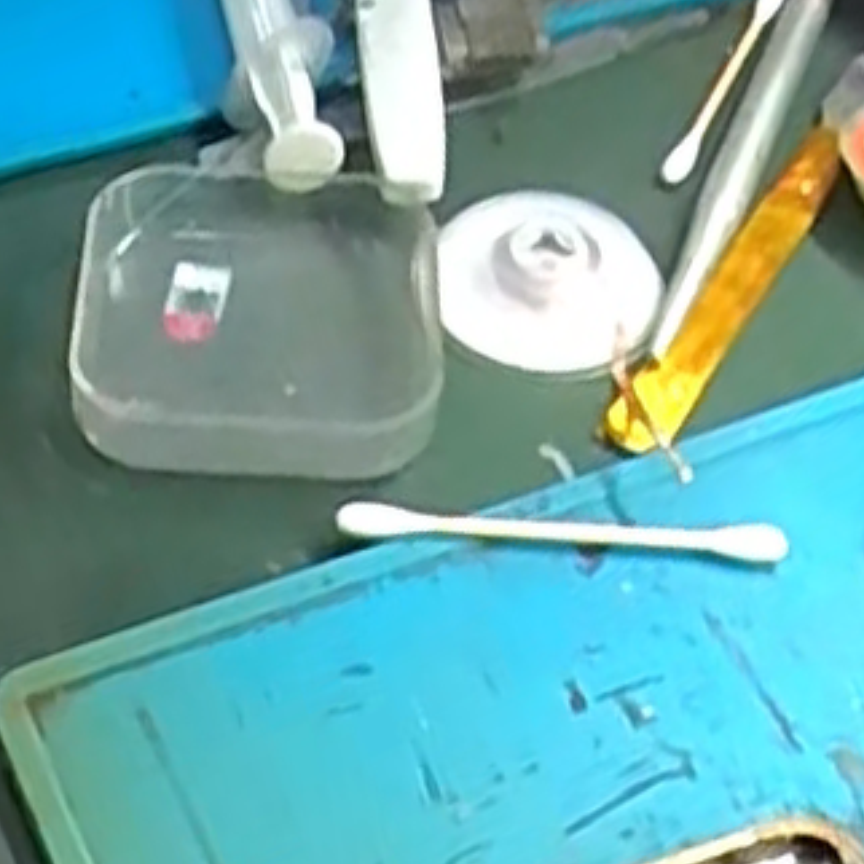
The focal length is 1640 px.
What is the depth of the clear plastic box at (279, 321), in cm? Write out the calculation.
Opposite edges: (69, 326), (442, 326)
Actual size ≈ 6.6 cm
Size in the image = 442 − 69 = 373 px
Distance = focal length × actual size ÷ size in the image = 1640 × 6.6 ÷ 373 = 29.0 cm
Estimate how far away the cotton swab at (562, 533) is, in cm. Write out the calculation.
Opposite edges: (334, 519), (788, 547)
Actual size ≈ 7.3 cm
Size in the image = √((788 − 334)² + (547 − 519)²) = 455 px
Distance = focal length × actual size ÷ size in the image = 1640 × 7.3 ÷ 455 = 26.3 cm
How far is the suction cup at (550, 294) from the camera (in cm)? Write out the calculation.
Opposite edges: (438, 283), (662, 283)
Actual size ≈ 4.0 cm
Size in the image = 662 − 438 = 224 px
Distance = focal length × actual size ÷ size in the image = 1640 × 4.0 ÷ 224 = 29.3 cm
